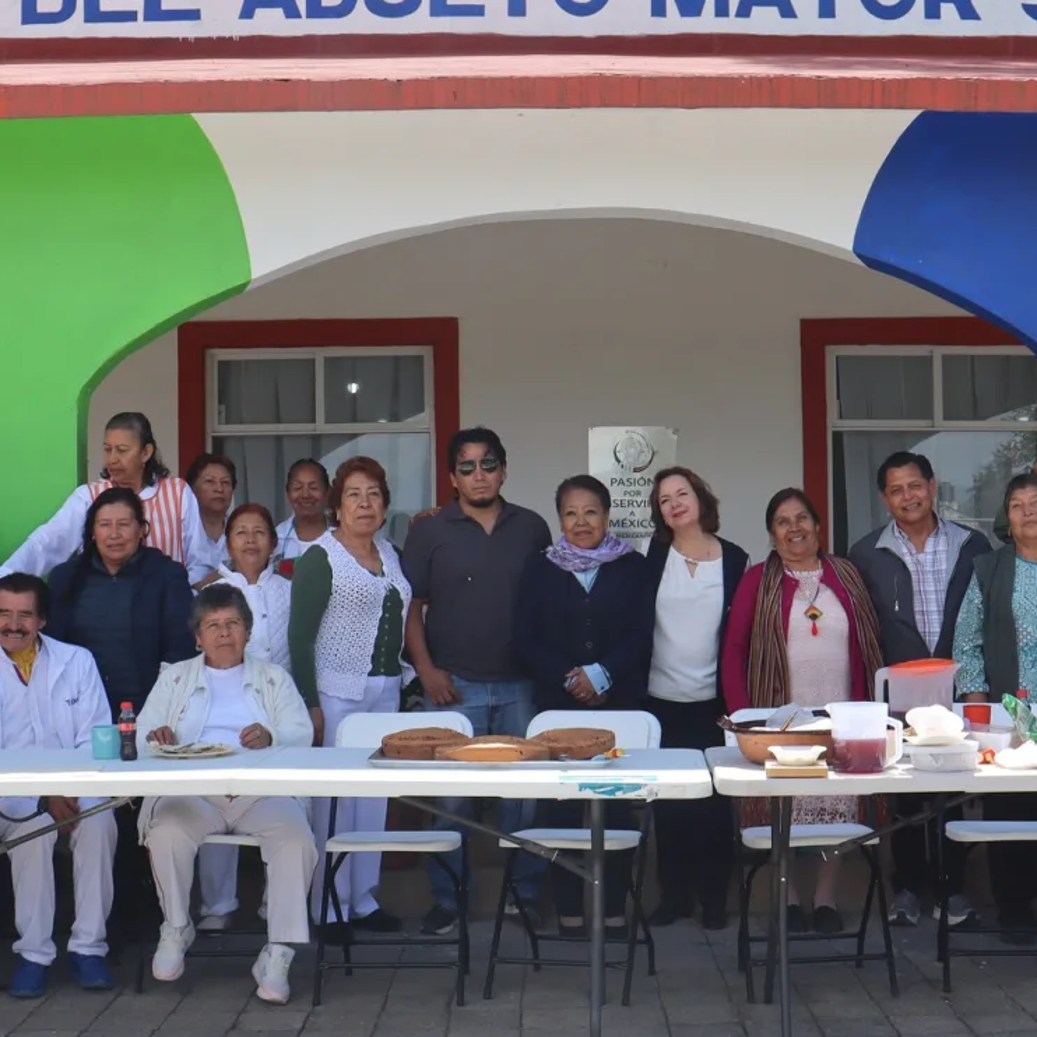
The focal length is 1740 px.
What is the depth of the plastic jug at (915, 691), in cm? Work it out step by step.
Opposite edges: (876, 694), (954, 680)
Physical size: about 25.2 cm
Apparent size = sqrt((954 - 876)^2 + (694 - 680)^2) = 79 px
Distance = focal length * physical size / apparent size = 1740 * 25.2 / 79 = 555.0 cm
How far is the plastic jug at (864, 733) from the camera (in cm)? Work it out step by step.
Opposite edges: (831, 738), (902, 738)
Physical size: about 19.5 cm
Apparent size = 902 - 831 = 71 px
Distance = focal length * physical size / apparent size = 1740 * 19.5 / 71 = 477.9 cm
